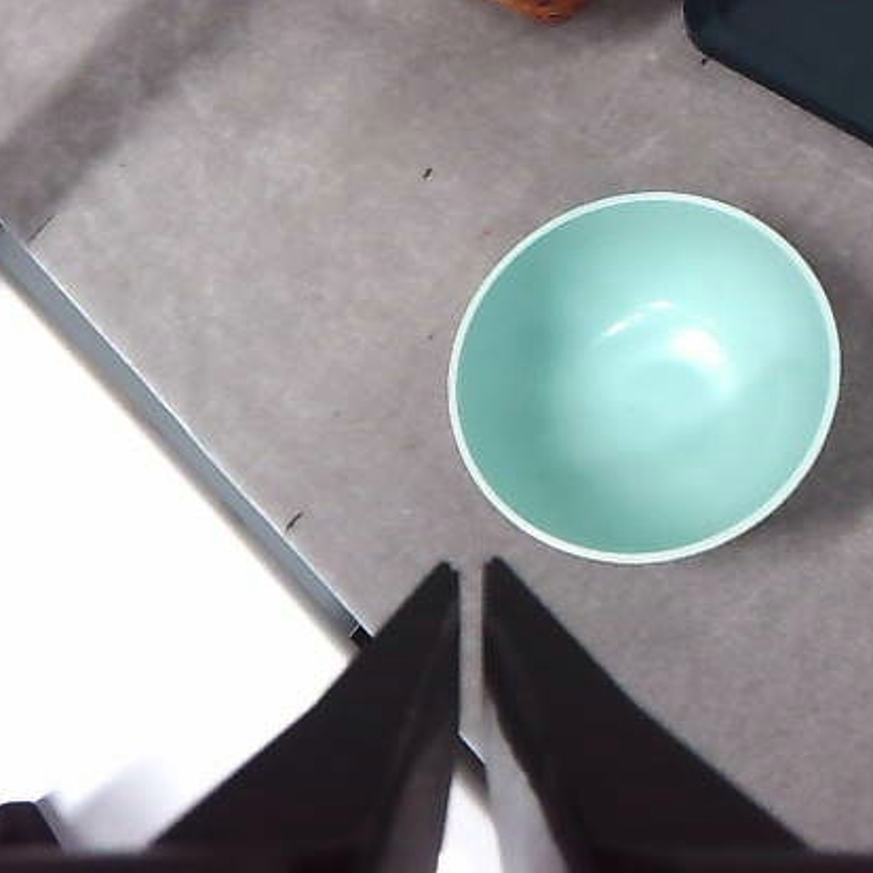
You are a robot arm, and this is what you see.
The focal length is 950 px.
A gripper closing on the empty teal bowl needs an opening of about 0.117m.
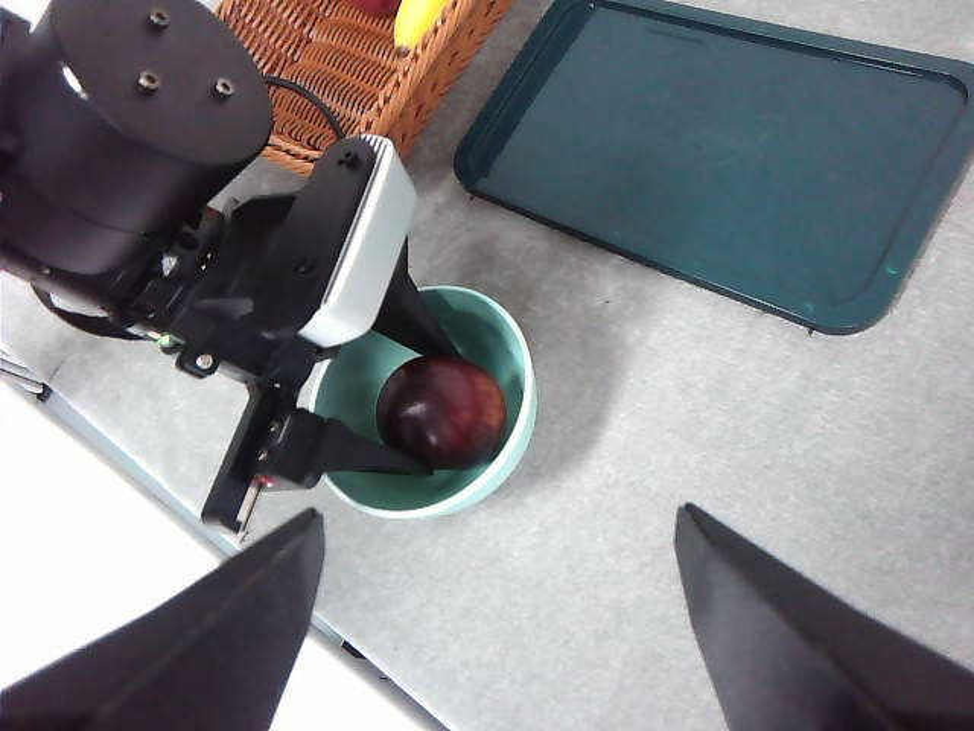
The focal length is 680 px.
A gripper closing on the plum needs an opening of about 0.062m.
